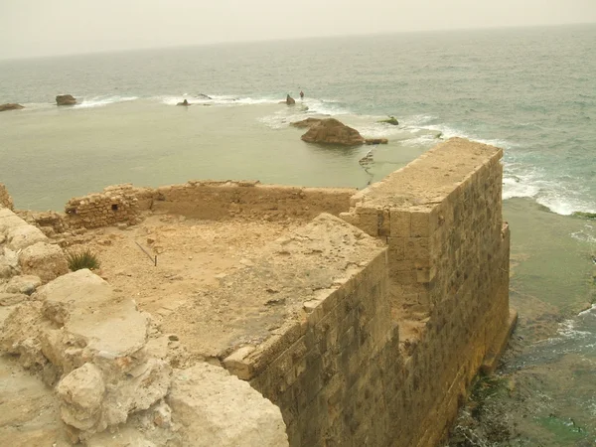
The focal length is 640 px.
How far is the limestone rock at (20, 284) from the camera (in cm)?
508.6
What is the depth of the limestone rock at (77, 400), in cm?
318.4
